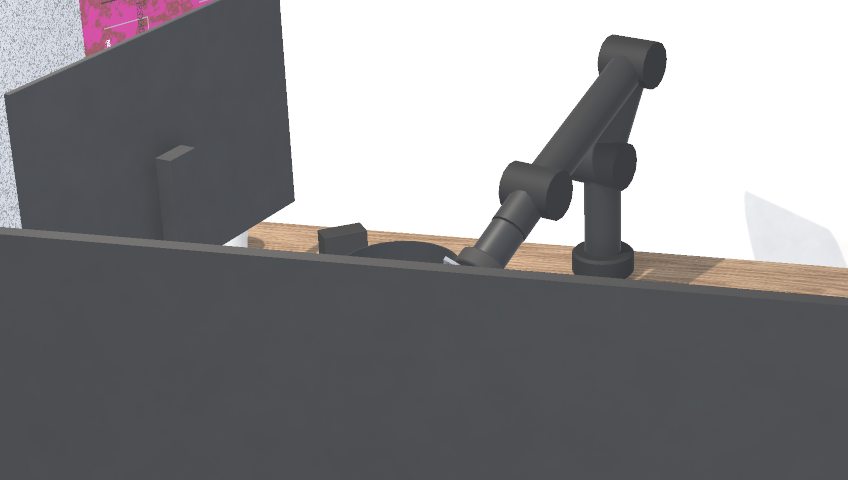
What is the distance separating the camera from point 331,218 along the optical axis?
11.009ft

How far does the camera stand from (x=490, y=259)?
2.582 m

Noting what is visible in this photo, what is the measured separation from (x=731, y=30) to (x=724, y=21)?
0.058ft

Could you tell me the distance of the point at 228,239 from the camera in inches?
110.48

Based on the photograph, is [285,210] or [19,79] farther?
[19,79]

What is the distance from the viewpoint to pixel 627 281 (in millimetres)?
2094

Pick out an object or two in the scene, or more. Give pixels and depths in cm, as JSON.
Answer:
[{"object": "monitor", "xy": [161, 131], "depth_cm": 263.0}]

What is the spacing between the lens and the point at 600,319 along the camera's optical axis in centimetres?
210.5

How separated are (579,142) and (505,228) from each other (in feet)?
0.600

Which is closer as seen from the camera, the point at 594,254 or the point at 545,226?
the point at 594,254

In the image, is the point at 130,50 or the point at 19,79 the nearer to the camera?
the point at 130,50

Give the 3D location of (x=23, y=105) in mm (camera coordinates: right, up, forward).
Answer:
(-484, 163, 2387)

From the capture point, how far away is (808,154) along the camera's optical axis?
3063 millimetres

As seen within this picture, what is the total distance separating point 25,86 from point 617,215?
0.905m

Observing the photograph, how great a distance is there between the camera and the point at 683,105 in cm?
309.1

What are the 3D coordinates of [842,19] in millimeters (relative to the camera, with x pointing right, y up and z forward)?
(628, 331, 2964)

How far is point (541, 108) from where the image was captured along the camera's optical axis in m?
3.163

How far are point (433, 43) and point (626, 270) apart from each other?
548mm
